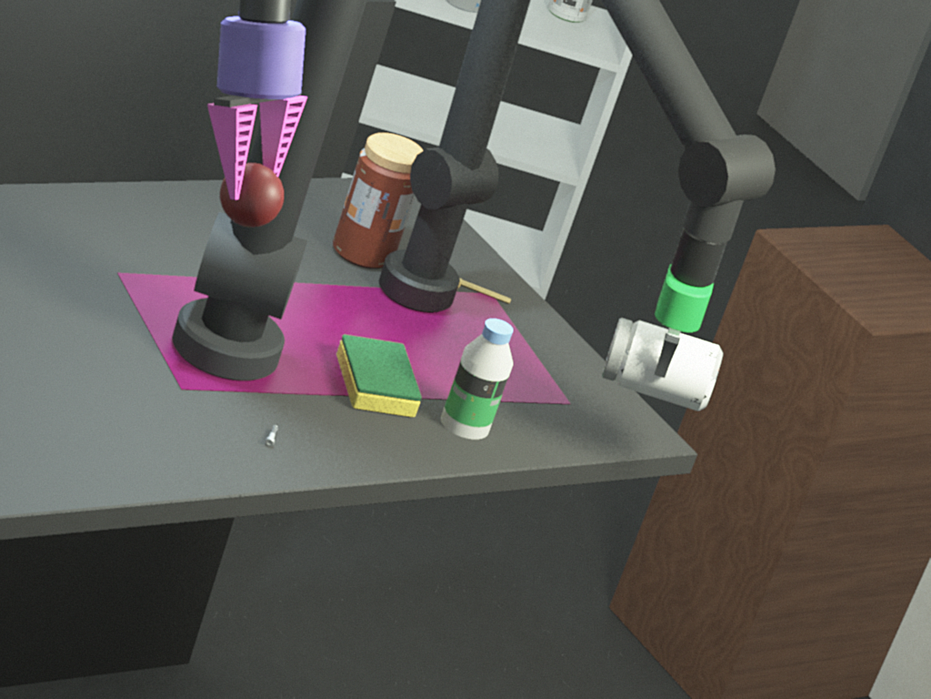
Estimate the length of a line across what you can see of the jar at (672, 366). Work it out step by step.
Actual size ≈ 11.4 cm
Endpoints: (610, 347), (715, 380)
Size in pixels = √((715 - 610)² + (380 - 347)²) = 110 px
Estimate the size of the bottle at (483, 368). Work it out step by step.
Actual size ≈ 13.2 cm
Endpoints: (460, 435), (501, 320)
Size in pixels = √((501 - 460)² + (435 - 320)²) = 122 px
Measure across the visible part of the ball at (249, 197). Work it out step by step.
Actual size ≈ 5.5 cm
Endpoints: (225, 213), (278, 179)
Size in pixels = √((278 - 225)² + (213 - 179)²) = 63 px
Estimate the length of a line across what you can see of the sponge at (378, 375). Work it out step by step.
Actual size ≈ 8.0 cm
Endpoints: (341, 370), (416, 381)
Size in pixels = √((416 - 341)² + (381 - 370)²) = 76 px
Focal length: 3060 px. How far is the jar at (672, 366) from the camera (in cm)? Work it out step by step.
Distance from the camera = focal length · actual size / size in pixels = 3060 · 11.4 / 110 = 317.1 cm
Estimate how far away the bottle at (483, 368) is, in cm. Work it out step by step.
Distance from the camera = focal length · actual size / size in pixels = 3060 · 13.2 / 122 = 331.1 cm
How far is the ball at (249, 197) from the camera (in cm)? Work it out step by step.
Distance from the camera = focal length · actual size / size in pixels = 3060 · 5.5 / 63 = 267.1 cm
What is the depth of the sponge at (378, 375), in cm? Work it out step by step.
Distance from the camera = focal length · actual size / size in pixels = 3060 · 8.0 / 76 = 322.1 cm
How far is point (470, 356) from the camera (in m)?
3.199
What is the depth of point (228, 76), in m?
2.665
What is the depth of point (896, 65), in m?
6.248
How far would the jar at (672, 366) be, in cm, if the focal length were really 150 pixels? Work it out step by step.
Distance from the camera = focal length · actual size / size in pixels = 150 · 11.4 / 110 = 15.5 cm
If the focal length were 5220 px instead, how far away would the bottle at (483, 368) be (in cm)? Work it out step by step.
Distance from the camera = focal length · actual size / size in pixels = 5220 · 13.2 / 122 = 564.8 cm
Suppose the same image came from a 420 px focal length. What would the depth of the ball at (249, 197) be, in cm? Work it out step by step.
Distance from the camera = focal length · actual size / size in pixels = 420 · 5.5 / 63 = 36.7 cm
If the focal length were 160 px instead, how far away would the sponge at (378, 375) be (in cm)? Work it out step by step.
Distance from the camera = focal length · actual size / size in pixels = 160 · 8.0 / 76 = 16.8 cm
